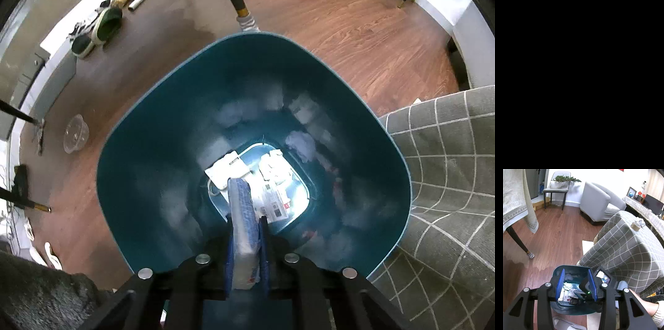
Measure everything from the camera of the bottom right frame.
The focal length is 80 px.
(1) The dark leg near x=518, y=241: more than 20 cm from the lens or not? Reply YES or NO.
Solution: YES
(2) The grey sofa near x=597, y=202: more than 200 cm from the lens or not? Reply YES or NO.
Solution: NO
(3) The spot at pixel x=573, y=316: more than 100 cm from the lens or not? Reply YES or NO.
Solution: NO
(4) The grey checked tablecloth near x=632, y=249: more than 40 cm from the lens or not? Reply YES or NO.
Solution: NO
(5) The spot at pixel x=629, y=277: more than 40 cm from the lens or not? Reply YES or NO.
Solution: NO
